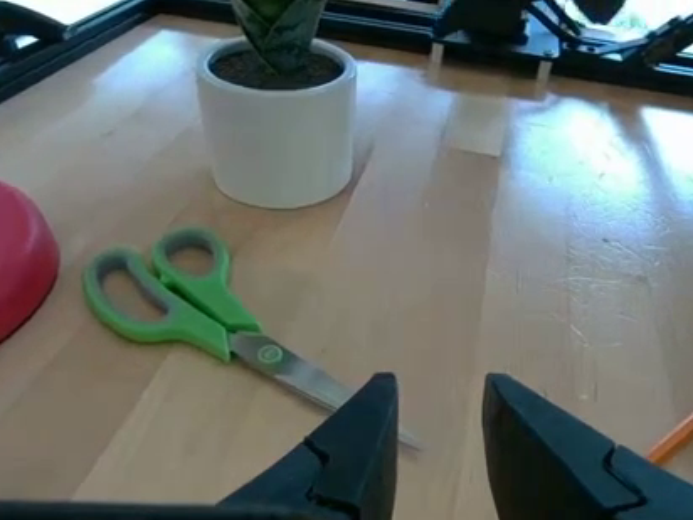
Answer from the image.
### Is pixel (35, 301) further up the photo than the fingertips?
Yes.

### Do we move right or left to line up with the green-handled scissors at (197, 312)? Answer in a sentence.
To reach the green-handled scissors at (197, 312), the hand has to go left.

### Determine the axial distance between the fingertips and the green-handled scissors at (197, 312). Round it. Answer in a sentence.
The forward distance from the fingertips along the tool axis to the green-handled scissors at (197, 312) is 6 in.

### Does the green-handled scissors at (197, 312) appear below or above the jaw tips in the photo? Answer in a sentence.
The green-handled scissors at (197, 312) appears above the jaw tips in the photo.

